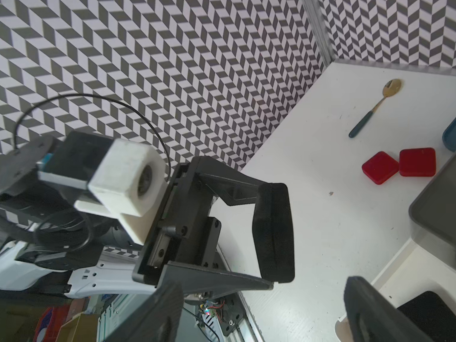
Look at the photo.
- How far forward is the held box located at (275,231), measured from the fingertips along where the gripper points? Reply in plain English.
- I'd say 4.3 centimeters.
- Does the held box located at (275,231) lie on the left-hand or right-hand side of the gripper? Reply in plain English.
- right
